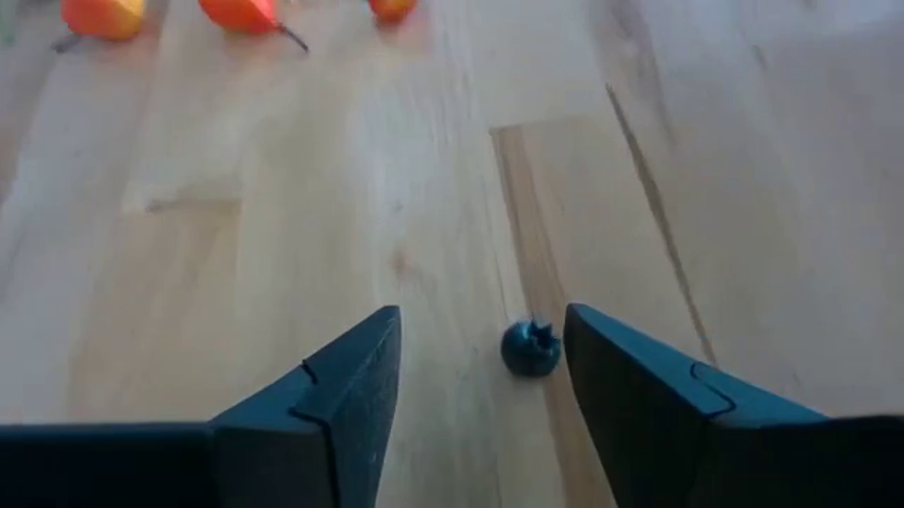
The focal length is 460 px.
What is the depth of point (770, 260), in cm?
13.0
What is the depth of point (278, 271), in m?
0.142
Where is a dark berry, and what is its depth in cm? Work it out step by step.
Position in the image: (530, 350)
Endpoints: (531, 319), (531, 377)
Apparent size = 377 - 319 = 58 px
Real size ≈ 1.5 cm
Distance from the camera = focal length * real size / apparent size = 460 * 1.5 / 58 = 11.9 cm
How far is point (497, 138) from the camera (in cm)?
15.7
